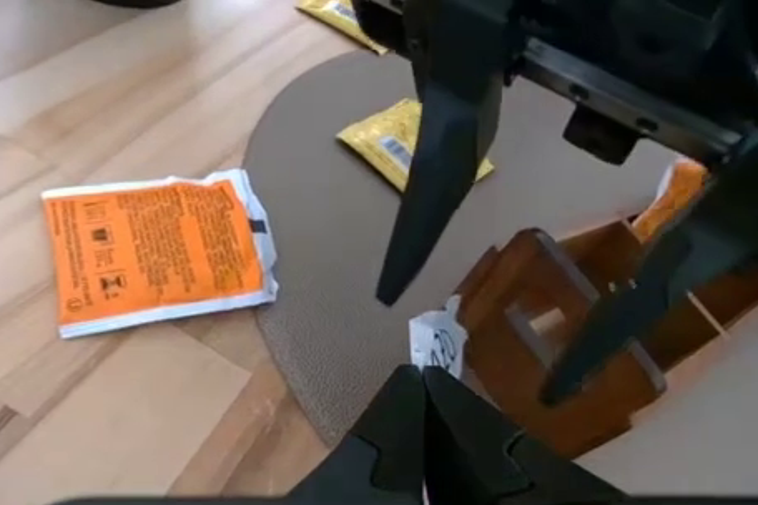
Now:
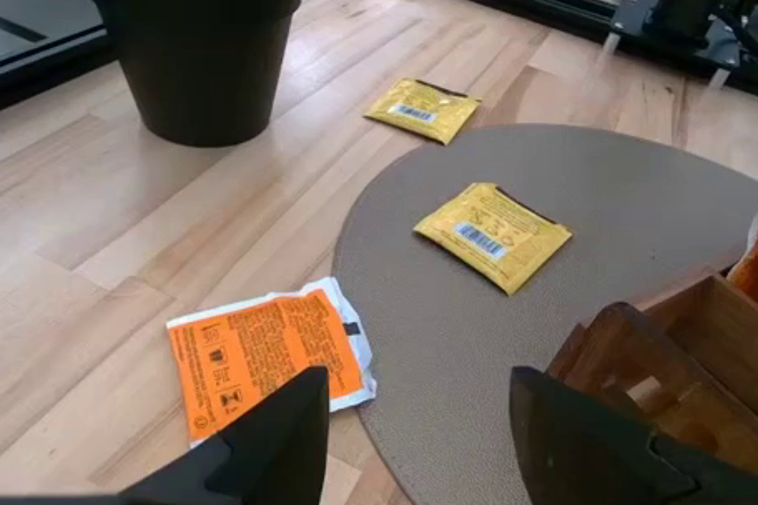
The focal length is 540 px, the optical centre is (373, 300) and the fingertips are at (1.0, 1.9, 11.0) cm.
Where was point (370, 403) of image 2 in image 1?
[269, 306]
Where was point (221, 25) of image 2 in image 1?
out of view
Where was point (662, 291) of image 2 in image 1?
[574, 228]
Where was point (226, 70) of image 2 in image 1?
out of view
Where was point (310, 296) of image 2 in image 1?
[215, 186]
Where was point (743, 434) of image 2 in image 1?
[629, 364]
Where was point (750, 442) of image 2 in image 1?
[634, 372]
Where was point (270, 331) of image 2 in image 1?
[165, 217]
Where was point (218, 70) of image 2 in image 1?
out of view
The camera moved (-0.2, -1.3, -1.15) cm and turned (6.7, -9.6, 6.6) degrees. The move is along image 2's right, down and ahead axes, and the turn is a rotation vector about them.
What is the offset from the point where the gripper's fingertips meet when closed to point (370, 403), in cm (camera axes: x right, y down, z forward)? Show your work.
Same point in image 1: (269, 306)
Lens distortion: small
With the camera's turn undone = (269, 306) rotated by (-6.7, 9.6, -6.6) degrees = (365, 376)
Shift in y = 376 - 403 = -27 px
Pixels from centre = 376 - 300 = 76 px
Depth = (focal length * move down - pixels from centre * move ahead) / shift = (540 * (-1.3) - 76 * (-1.15)) / (-27) = (-702 - (-87.4)) / (-27) = -614.6 / (-27) = 22.8 cm
Right of the camera = (x - centre x) * depth / focal length = (370 - 373) * 22.8 / 540 = -0.1 cm
Down from the camera = (y - centre y) * depth / focal length = (403 - 300) * 22.8 / 540 = 4.3 cm
From the fingertips = (right, down, depth) - fingertips = (-0.1, 4.3, 22.8) - (1.0, 1.9, 11.0) = (-1.1, 2.4, 11.8) cm
Between the fingers? no
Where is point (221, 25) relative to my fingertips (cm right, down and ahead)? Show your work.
Same point in image 1: out of view, so can't triangulate
Depth ~ 26.4 cm
Right of the camera ~ -7.5 cm
Down from the camera ~ -13.6 cm
From the fingertips = (right, down, depth) - fingertips = (-7.5, -13.6, 26.4) - (1.0, 1.9, 11.0) = (-8.5, -15.5, 15.4) cm
Between the fingers? no
